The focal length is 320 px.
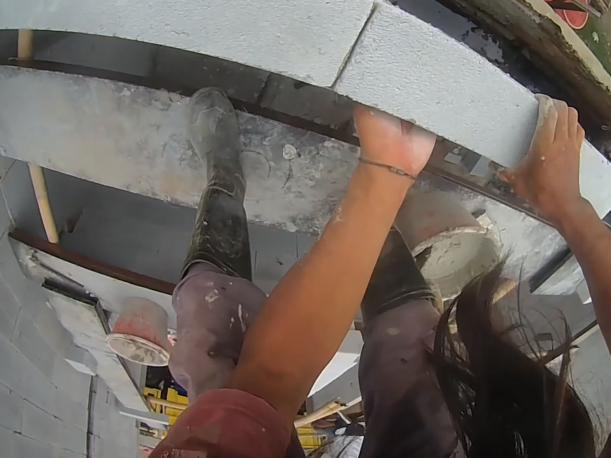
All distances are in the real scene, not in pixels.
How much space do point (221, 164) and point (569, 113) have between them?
579 mm

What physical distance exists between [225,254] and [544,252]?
3.922 ft

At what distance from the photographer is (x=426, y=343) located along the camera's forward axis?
449 millimetres

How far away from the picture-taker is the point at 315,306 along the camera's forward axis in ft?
0.99

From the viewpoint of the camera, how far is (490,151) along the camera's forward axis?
12.99 inches

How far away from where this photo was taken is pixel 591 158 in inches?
13.04

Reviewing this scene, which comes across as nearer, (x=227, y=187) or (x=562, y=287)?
(x=227, y=187)

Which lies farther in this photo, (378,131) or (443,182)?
(443,182)

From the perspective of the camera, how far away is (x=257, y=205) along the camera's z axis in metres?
0.81

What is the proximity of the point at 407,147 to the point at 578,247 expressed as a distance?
24.0 centimetres

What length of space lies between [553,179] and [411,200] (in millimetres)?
512

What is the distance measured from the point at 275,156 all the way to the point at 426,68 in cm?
48.2

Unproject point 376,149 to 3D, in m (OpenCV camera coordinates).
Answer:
(0.073, -0.083, 0.319)

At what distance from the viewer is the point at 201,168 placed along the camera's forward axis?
0.72 metres

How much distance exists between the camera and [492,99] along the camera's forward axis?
0.28m

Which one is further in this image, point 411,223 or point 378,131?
point 411,223

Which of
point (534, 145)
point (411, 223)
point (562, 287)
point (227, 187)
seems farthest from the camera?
point (562, 287)

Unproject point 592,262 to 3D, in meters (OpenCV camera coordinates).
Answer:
(0.320, 0.044, 0.249)

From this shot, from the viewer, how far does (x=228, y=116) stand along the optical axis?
0.59 meters

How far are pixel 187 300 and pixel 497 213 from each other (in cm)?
88.3

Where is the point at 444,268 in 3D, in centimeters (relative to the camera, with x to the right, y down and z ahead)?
(38.0, 11.2, 81.4)

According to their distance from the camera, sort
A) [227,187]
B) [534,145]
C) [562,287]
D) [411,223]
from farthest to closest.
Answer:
[562,287] > [411,223] > [227,187] > [534,145]

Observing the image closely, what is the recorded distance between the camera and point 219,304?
1.215 feet
